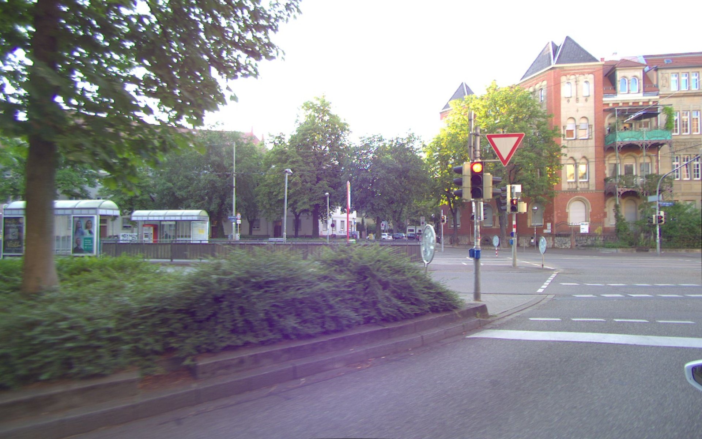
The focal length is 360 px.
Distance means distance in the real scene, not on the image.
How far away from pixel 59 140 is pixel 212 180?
35.0m

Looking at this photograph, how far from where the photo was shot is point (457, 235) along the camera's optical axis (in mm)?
45103

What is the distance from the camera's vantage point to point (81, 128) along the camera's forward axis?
487cm

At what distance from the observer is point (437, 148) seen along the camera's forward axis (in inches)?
1475

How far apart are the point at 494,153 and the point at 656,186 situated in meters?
33.1

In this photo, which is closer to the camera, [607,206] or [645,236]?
[645,236]

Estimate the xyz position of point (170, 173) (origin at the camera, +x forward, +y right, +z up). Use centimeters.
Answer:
(3958, -2013, 516)

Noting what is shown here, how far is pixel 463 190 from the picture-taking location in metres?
8.42

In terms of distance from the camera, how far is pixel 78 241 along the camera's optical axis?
673 inches

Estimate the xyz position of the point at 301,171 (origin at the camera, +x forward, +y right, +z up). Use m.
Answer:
(35.36, -5.09, 4.80)

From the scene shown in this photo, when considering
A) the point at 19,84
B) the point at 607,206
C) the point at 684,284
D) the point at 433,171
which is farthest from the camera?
the point at 433,171

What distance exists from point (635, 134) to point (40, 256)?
40692mm

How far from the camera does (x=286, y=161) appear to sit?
116 feet

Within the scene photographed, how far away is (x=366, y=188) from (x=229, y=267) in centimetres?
2737

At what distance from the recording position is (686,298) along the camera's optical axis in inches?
317

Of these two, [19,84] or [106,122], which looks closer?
[19,84]

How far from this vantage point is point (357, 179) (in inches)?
1209

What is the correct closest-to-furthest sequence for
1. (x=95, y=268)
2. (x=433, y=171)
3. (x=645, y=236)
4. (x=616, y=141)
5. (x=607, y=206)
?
(x=95, y=268)
(x=645, y=236)
(x=616, y=141)
(x=607, y=206)
(x=433, y=171)

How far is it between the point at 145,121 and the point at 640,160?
38.9 m

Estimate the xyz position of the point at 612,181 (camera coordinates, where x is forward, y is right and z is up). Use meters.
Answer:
(34.01, 24.43, 3.72)

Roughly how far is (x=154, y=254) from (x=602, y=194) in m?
37.3

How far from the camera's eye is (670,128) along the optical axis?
37860 millimetres

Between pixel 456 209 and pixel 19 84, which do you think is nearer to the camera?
pixel 19 84
